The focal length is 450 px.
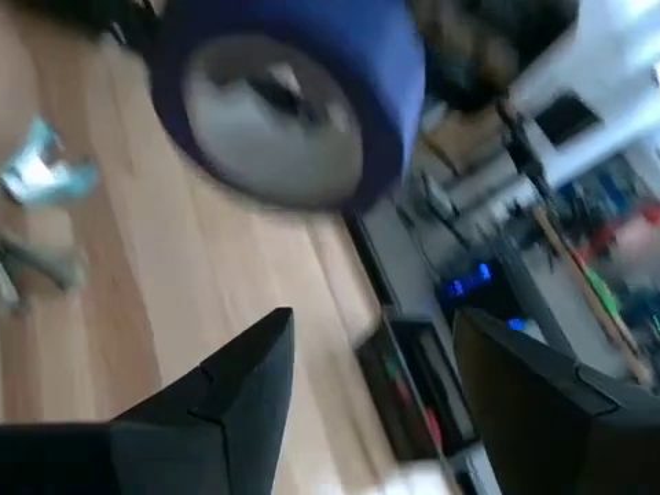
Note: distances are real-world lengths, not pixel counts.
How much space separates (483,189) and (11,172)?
3.99 meters

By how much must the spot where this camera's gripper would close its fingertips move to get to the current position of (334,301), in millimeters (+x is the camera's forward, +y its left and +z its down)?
(385, 7, 41)

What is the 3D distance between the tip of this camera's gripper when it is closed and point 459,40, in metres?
0.12

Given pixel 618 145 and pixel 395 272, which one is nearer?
pixel 395 272

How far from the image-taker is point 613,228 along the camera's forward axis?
3.40 m

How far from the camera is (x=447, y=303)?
3050mm

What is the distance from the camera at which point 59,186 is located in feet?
0.98

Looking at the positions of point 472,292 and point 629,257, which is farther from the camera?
point 629,257

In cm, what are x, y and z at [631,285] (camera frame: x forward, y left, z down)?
(321.4, -221.7, 27.7)

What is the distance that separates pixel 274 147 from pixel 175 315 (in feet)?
0.79

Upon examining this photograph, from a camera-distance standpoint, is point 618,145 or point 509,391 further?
point 618,145

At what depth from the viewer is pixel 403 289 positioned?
2.76 m

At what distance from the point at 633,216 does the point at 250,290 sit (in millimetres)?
3821

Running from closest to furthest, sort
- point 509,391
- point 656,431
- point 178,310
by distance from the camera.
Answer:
point 656,431, point 509,391, point 178,310

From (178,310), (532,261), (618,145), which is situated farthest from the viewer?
(618,145)

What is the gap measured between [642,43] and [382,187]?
180.29 inches

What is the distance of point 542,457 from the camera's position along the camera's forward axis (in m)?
0.07

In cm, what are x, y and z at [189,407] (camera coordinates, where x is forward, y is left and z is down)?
(6.2, 1.9, 2.2)

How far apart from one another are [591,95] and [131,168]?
436.4 centimetres

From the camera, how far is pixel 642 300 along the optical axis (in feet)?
10.35

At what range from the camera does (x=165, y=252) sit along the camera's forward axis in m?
0.35

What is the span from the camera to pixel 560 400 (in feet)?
0.21

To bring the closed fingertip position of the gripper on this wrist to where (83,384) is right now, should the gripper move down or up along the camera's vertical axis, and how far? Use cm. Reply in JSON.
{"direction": "down", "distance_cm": 5.9}

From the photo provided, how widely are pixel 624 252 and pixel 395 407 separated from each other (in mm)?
3652

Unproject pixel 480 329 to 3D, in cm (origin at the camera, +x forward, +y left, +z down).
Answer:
(9.0, -3.1, 1.7)

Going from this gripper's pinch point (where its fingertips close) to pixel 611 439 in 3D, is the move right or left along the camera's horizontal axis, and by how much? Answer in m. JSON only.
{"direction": "right", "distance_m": 0.022}

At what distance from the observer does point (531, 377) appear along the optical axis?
7.1 cm
